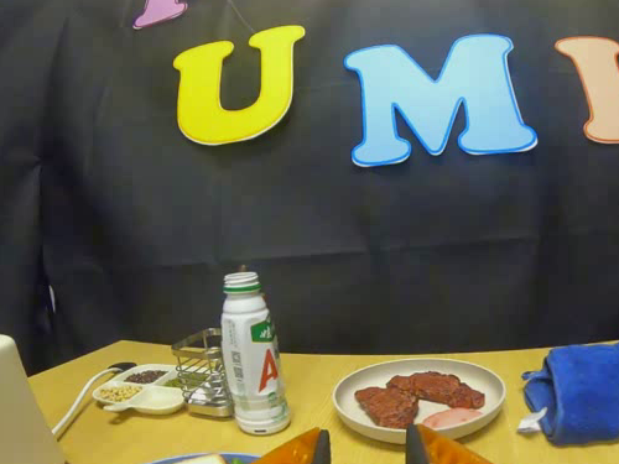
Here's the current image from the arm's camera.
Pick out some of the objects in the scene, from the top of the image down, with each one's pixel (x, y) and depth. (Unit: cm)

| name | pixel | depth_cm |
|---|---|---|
| colorful letter | [474, 74] | 68.8 |
| colorful letter | [202, 118] | 77.4 |
| white bottle | [249, 343] | 39.6 |
| metal wire rack | [199, 370] | 46.2 |
| white plate | [482, 379] | 47.9 |
| brown meat piece | [442, 389] | 47.1 |
| white divided dish | [161, 396] | 48.2 |
| brown meat piece | [398, 408] | 42.3 |

